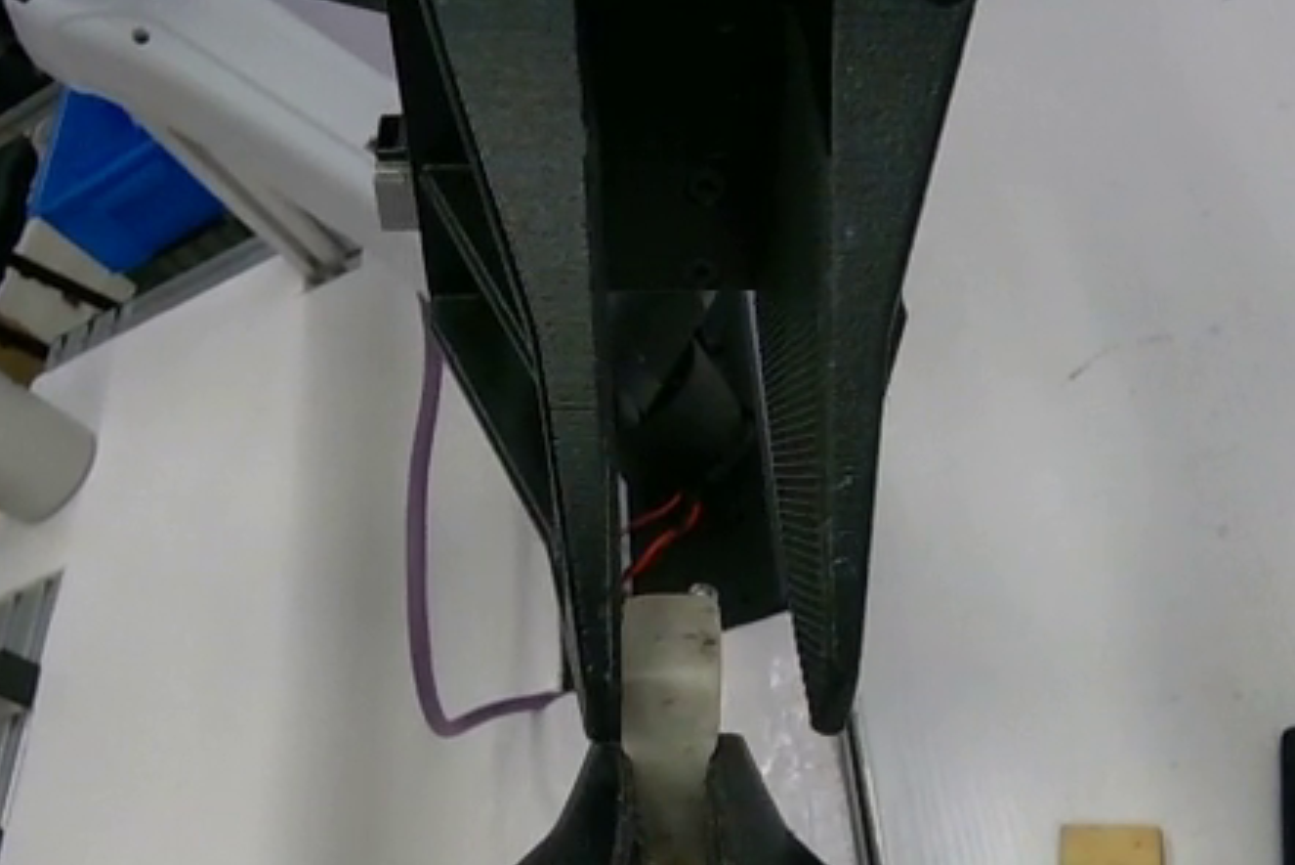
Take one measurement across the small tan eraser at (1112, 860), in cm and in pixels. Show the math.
Physical span ≈ 3.2 cm
Opposite edges: (1062, 860), (1164, 860)
Span in pixels = 1164 - 1062 = 102 px
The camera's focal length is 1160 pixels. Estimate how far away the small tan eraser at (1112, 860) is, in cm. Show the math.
Distance = focal length · physical span / span in pixels = 1160 · 3.2 / 102 = 36.4 cm
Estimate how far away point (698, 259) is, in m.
0.169
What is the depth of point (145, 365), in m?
0.840
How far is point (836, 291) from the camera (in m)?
0.121
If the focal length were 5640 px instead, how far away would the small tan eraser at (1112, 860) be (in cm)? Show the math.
Distance = focal length · physical span / span in pixels = 5640 · 3.2 / 102 = 176.9 cm
